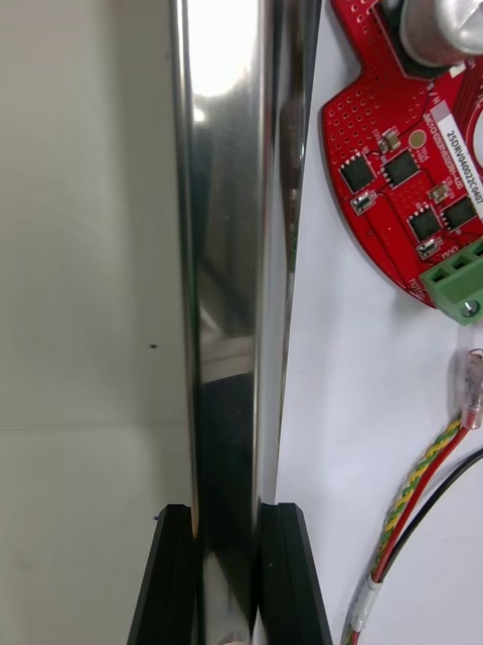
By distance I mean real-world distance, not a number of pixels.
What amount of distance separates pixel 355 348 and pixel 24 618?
14.3cm

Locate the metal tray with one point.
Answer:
(226, 251)

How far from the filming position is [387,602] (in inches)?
6.25

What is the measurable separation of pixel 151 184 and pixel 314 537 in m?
0.127

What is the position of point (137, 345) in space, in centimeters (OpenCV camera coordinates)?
(-2.5, 0.6, 10.2)

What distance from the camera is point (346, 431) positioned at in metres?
0.122

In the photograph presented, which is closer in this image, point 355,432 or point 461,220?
point 461,220

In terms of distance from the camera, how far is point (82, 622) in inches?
5.46

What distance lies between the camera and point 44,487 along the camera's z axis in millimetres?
116

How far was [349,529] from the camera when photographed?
0.457ft

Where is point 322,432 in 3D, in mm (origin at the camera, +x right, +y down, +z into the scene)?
(27, 34, 121)

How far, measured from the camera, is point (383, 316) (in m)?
0.109

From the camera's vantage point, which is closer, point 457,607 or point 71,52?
point 71,52

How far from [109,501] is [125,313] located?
61 mm

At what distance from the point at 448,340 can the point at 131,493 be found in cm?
10.5

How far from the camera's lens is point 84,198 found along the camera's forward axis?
8.8cm

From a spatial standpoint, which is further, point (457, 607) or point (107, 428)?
point (457, 607)

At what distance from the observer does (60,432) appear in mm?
109

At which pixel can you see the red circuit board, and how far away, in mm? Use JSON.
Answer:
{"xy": [404, 162], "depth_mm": 94}
